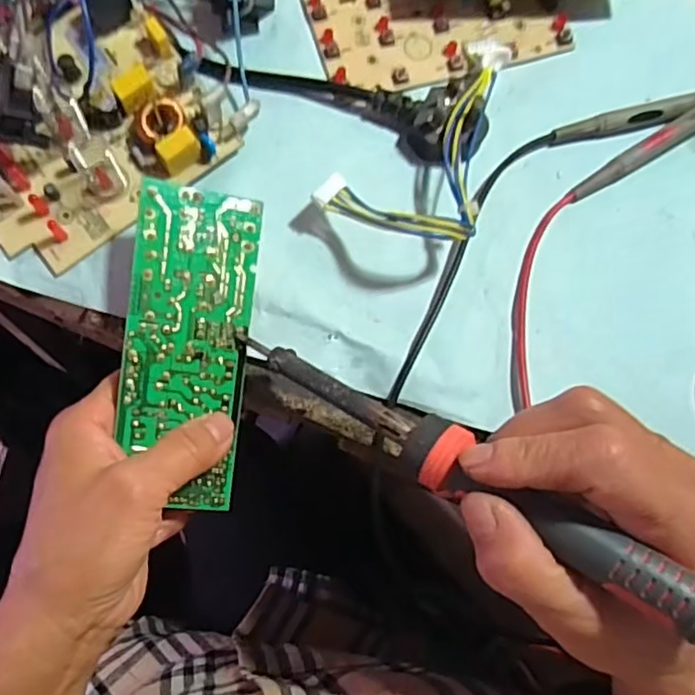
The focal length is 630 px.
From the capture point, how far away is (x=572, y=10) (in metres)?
0.364

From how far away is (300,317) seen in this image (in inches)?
11.65

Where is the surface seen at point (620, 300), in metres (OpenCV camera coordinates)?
(0.126, -0.020, 0.322)

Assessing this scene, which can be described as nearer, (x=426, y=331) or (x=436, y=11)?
(x=426, y=331)

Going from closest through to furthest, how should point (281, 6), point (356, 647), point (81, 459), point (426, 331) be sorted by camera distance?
1. point (81, 459)
2. point (426, 331)
3. point (281, 6)
4. point (356, 647)

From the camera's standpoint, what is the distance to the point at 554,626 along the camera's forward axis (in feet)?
0.726

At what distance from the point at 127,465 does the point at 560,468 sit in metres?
0.155

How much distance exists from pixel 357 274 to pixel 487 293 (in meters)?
0.062

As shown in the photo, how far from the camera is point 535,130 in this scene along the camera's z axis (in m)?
0.340

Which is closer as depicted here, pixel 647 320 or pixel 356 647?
pixel 647 320

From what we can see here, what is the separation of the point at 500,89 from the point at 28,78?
22.8 centimetres

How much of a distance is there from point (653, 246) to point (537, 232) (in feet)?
0.180

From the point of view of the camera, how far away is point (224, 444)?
268 millimetres

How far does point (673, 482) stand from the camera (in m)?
0.215

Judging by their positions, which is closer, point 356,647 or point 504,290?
point 504,290

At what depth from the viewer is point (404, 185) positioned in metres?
0.327

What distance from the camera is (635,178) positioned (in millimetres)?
334

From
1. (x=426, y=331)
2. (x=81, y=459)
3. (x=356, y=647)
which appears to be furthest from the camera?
(x=356, y=647)

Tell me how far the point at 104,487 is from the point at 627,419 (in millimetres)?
189

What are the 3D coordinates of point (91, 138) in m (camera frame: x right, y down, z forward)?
(-0.126, -0.100, 0.304)

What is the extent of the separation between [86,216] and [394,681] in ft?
0.905

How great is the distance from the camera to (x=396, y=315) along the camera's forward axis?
0.304 metres

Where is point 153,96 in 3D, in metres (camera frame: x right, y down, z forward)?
(-0.093, -0.116, 0.300)
